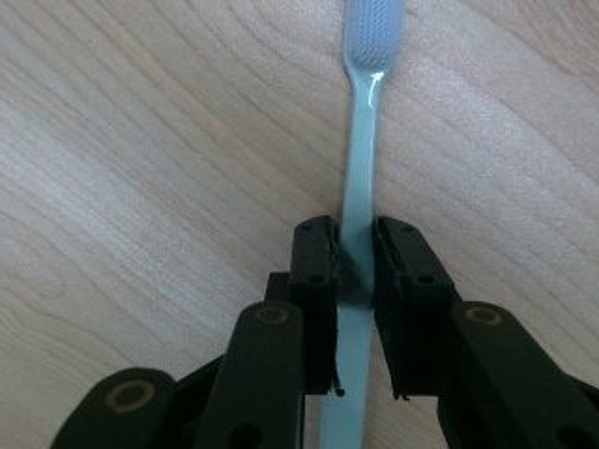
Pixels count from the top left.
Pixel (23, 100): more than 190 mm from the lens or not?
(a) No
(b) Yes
a
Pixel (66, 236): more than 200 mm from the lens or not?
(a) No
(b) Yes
a
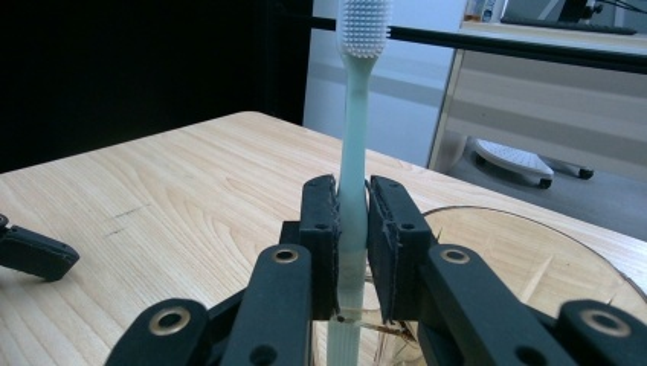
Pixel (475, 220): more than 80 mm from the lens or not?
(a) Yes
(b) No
a
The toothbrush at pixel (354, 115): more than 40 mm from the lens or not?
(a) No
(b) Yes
b
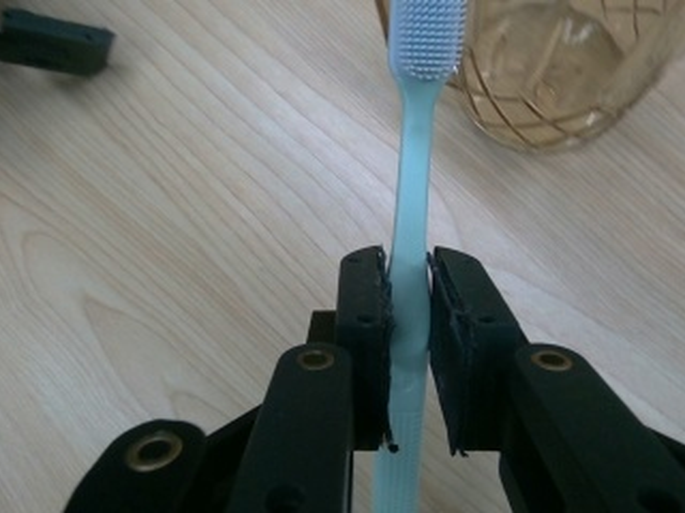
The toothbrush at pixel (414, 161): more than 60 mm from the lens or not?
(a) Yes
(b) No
a
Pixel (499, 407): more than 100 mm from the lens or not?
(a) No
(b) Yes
a
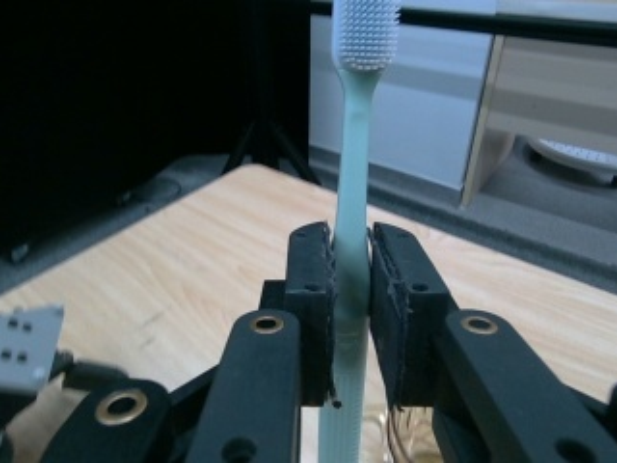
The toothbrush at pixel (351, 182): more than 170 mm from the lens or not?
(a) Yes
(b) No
b
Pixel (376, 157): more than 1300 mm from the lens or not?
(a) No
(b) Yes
b
